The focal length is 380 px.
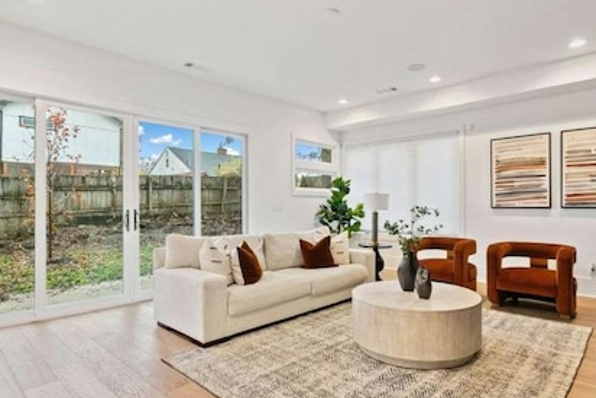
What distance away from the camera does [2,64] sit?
3.96 meters

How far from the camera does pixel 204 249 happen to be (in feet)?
11.9

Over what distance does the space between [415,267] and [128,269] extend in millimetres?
3419

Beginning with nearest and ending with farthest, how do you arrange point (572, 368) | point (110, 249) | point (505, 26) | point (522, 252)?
point (572, 368), point (505, 26), point (522, 252), point (110, 249)

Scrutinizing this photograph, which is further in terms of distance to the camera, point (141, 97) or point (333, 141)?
point (333, 141)

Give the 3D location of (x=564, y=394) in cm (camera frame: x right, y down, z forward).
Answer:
(160, 117, 210)

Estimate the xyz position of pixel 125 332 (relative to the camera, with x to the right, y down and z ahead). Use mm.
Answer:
(-1524, 1198, 3684)

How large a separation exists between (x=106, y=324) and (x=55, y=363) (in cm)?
89

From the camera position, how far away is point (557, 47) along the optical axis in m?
3.69

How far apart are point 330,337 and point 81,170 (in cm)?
333

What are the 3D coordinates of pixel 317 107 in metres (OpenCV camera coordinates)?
(0.39, -1.61, 6.66)

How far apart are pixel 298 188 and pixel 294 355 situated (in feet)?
13.0

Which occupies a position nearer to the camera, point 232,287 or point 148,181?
point 232,287

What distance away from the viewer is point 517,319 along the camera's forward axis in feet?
11.3

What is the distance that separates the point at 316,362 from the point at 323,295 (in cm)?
129

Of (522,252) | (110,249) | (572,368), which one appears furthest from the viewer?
(110,249)

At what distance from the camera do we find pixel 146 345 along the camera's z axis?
10.9 feet

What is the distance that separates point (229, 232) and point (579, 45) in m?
4.98

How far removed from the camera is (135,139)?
4815 mm

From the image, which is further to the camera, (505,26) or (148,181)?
(148,181)

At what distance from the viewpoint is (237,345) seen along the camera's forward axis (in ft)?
10.4

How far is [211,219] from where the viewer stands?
18.4ft

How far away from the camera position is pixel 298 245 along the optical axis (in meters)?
4.42
